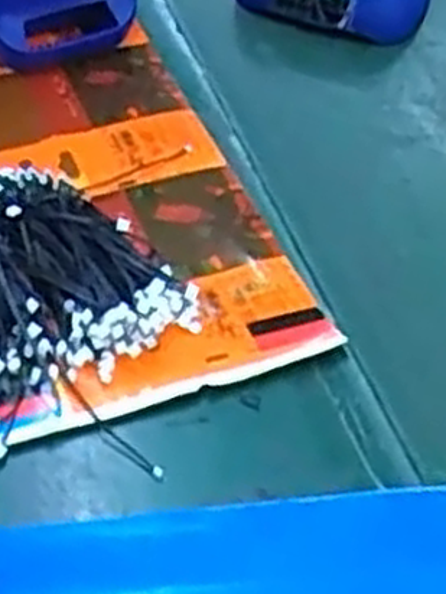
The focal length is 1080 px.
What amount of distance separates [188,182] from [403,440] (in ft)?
0.79

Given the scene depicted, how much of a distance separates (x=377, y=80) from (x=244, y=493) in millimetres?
402

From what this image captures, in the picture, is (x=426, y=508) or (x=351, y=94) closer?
(x=426, y=508)

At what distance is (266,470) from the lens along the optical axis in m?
0.61

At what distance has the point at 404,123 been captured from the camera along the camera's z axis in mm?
825

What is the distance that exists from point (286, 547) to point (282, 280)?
19.0 cm

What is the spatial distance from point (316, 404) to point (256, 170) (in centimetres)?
20.5

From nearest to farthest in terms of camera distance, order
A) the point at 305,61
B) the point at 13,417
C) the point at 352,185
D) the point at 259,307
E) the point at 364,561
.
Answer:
1. the point at 364,561
2. the point at 13,417
3. the point at 259,307
4. the point at 352,185
5. the point at 305,61

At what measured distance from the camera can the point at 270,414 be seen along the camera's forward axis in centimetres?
64.0

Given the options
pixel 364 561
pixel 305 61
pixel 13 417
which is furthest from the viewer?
pixel 305 61

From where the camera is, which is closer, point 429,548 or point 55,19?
point 429,548

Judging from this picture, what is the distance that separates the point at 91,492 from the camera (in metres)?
0.60

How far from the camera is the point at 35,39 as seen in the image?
0.87 meters

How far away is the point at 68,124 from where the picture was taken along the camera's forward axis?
2.692 ft

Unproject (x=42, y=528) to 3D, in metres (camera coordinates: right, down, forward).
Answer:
(-0.094, 0.120, 0.575)

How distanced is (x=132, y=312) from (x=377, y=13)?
15.41 inches

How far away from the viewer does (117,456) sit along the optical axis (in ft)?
2.01

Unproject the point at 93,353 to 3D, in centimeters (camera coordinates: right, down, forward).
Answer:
(-7.7, 3.4, 64.7)

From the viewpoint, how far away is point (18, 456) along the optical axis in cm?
61.3

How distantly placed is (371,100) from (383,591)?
424 mm

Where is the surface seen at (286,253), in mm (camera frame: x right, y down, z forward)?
(42, -30, 726)

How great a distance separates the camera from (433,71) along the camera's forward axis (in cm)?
87.6

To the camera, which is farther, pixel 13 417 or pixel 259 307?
pixel 259 307
